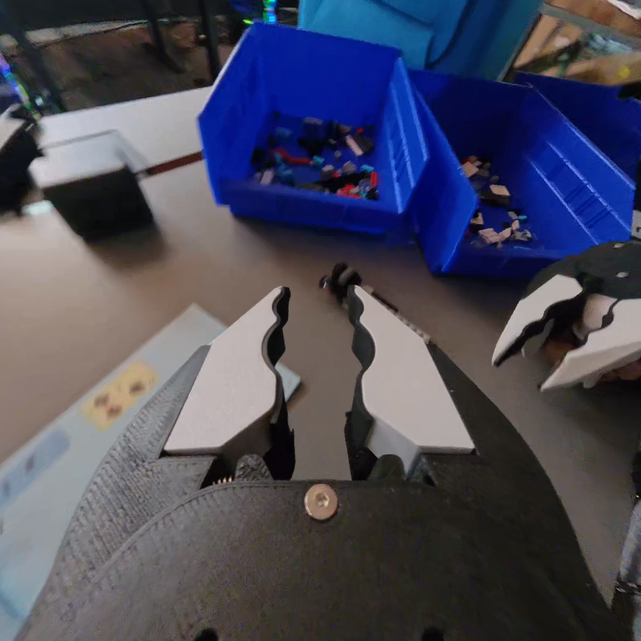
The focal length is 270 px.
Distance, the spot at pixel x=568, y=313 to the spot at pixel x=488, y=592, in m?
Approximately 0.263 m.
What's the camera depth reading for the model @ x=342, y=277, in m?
It's roughly 0.260 m from the lens.
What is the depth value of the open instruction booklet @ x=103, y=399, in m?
Somewhere near 0.206 m.
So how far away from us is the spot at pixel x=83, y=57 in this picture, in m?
Maybe 2.122 m.
